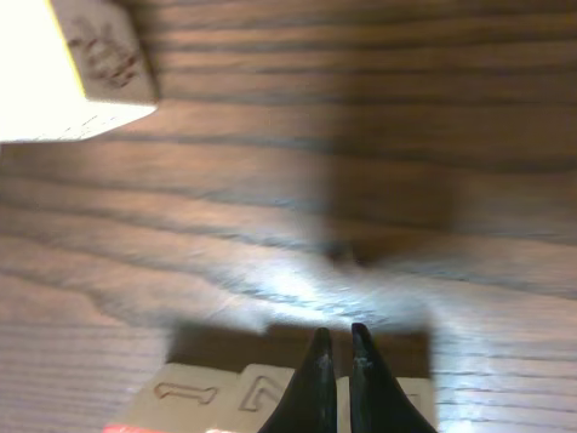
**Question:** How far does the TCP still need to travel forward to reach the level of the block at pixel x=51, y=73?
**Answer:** 20 mm forward.

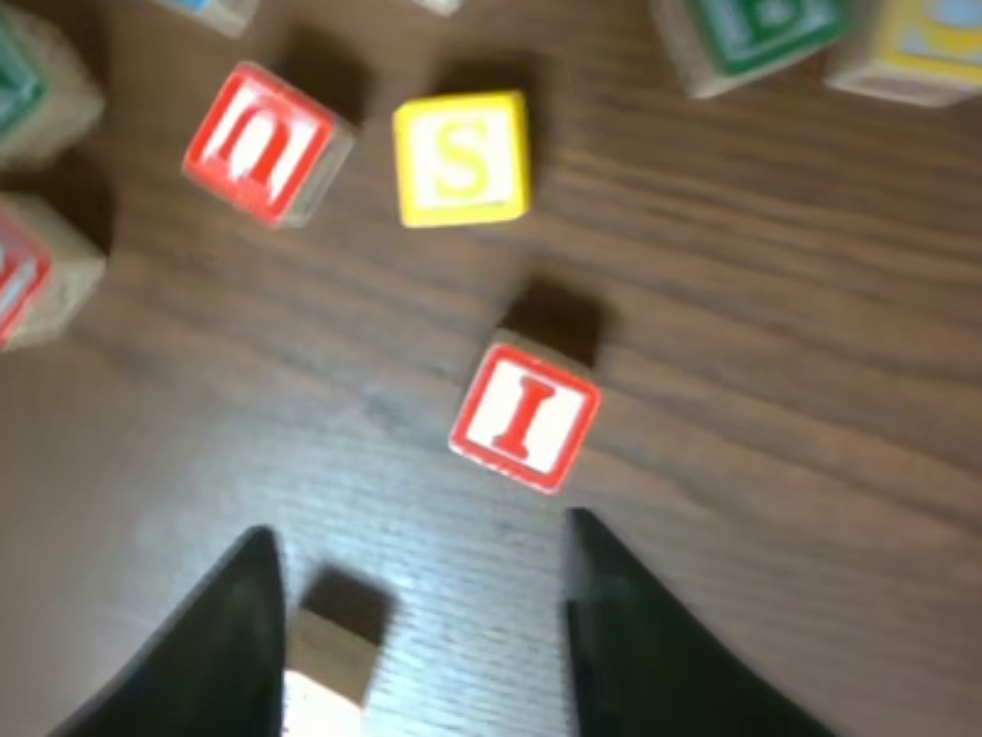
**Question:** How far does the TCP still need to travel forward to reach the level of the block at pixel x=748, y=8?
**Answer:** 120 mm forward.

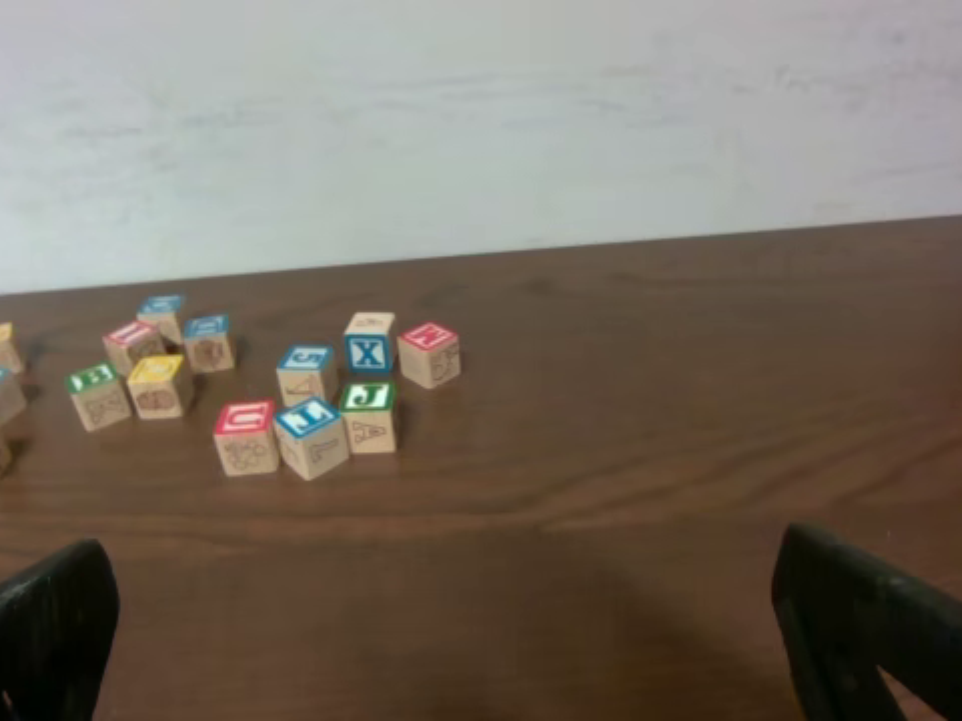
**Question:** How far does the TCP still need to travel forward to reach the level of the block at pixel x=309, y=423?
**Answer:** 239 mm forward.

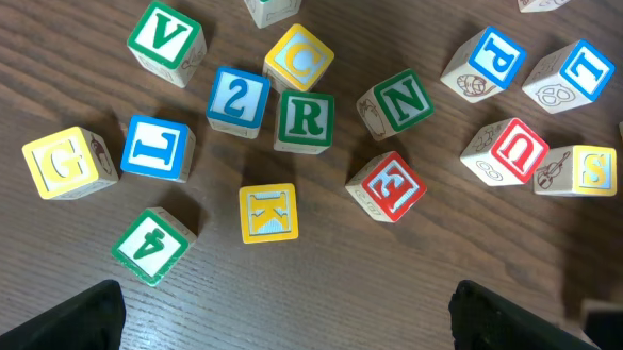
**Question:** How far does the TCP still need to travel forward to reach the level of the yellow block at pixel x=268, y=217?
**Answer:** 86 mm forward.

